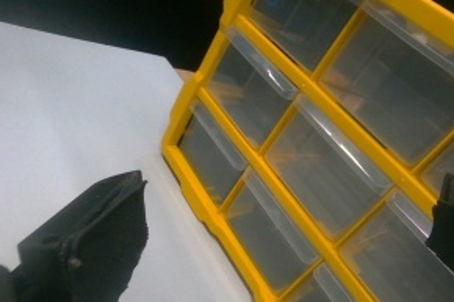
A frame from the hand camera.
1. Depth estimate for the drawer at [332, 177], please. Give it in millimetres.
Roughly 303 mm from the viewpoint.
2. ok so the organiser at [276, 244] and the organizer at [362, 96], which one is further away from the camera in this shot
The organiser, by depth.
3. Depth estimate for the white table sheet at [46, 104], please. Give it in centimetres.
That's 42.9 cm.
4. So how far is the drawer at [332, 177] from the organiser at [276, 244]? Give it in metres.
About 0.097 m, straight-line.
